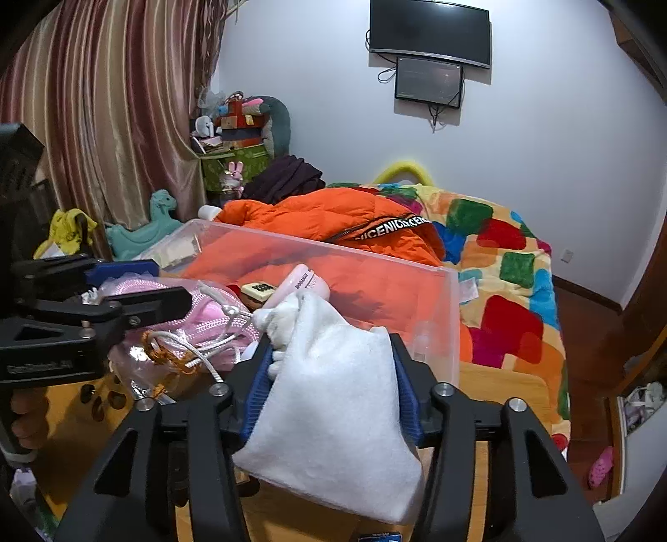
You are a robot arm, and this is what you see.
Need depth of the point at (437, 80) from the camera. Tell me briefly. The depth is 105.0cm.
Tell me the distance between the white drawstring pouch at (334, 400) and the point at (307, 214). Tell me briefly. roughly 28.9cm
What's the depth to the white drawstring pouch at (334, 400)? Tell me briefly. Maybe 7.6cm.
